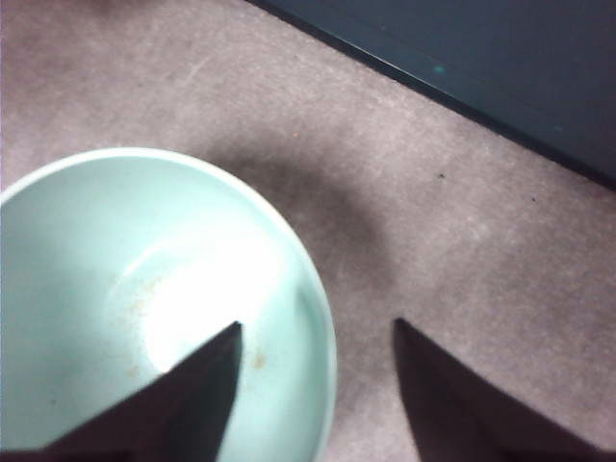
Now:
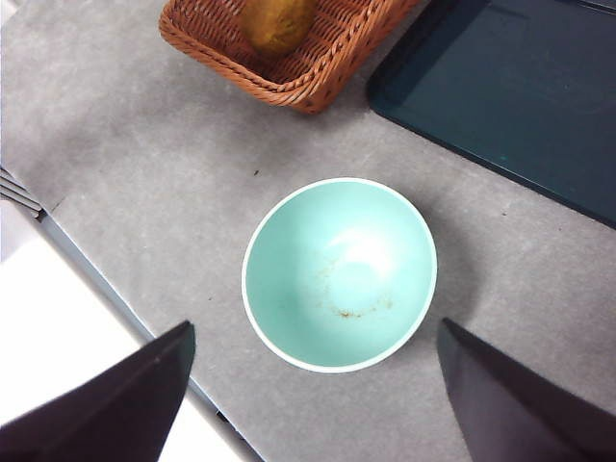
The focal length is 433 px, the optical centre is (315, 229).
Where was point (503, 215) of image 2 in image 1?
[441, 177]
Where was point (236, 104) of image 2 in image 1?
out of view
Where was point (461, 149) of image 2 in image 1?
[365, 53]
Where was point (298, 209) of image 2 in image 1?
[39, 214]
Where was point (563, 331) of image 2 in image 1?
[541, 378]
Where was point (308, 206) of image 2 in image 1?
[61, 204]
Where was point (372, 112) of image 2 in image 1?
out of view
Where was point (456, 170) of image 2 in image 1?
[358, 94]
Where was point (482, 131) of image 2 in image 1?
[400, 14]
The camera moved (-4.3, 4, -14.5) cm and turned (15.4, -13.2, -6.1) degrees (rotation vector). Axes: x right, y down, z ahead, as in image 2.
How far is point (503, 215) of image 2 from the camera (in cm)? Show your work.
Match in image 1: (441, 177)
Lens distortion: small
Corrected for the turn = (441, 177) rotated by (-15.4, 13.2, 6.1) degrees = (560, 316)
Parallax in y = 316 - 215 = 101 px
Pixels from centre = 316 - 229 = 87 px
Depth = (focal length * move down - pixels from centre * move ahead) / parallax = (433 * 4 - 87 * (-14.5)) / 101 = (1732 - (-1261.5)) / 101 = 2993.5 / 101 = 29.6 cm
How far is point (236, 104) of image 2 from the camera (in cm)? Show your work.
Match in image 1: out of view, so can't triangulate
Estimated depth ~ 40.9 cm
